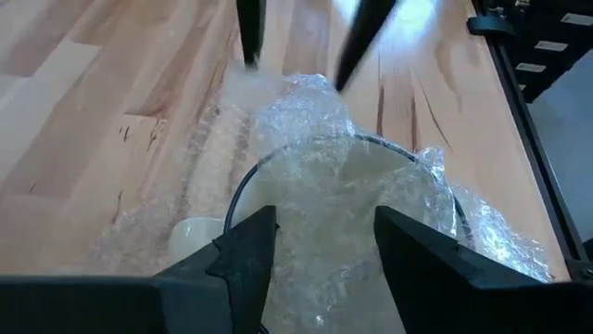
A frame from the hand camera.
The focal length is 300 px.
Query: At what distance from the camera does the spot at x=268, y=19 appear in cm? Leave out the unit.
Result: 34.0
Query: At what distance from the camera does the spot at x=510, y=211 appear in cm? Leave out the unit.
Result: 23.2
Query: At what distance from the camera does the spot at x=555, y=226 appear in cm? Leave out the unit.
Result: 22.8
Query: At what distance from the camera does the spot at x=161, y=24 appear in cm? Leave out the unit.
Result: 32.2
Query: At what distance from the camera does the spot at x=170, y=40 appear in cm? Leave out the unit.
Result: 30.9
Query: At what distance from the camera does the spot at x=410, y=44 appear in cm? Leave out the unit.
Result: 33.5
